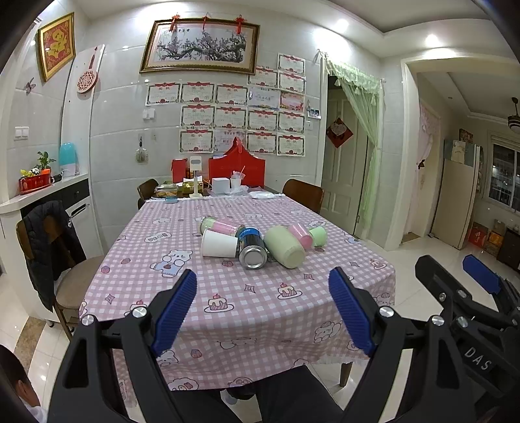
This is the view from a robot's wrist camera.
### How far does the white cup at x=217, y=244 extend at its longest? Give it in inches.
3.4 in

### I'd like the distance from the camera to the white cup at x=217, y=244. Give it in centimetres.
48.2 cm

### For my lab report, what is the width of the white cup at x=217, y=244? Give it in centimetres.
5.9 cm

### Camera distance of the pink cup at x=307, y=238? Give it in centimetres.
55.9 cm

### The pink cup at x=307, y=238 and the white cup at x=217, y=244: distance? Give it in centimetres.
25.2 cm

